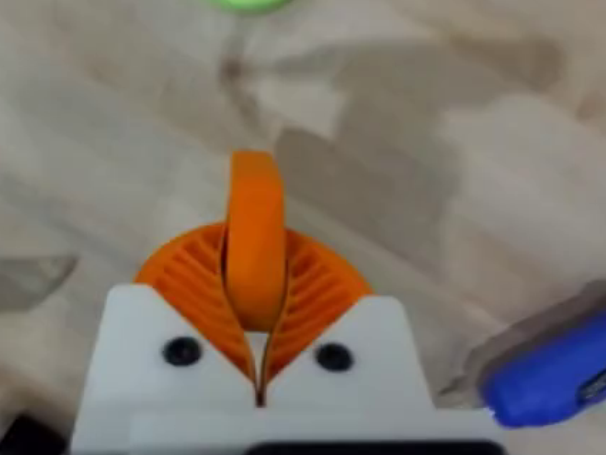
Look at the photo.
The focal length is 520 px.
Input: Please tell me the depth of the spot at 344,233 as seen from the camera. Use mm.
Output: Roughly 364 millimeters.
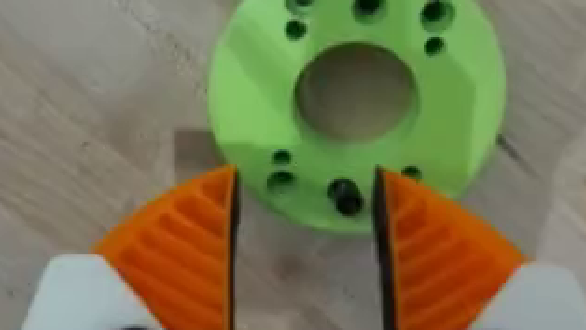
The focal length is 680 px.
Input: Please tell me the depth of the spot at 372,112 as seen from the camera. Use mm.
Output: Roughly 218 millimeters.
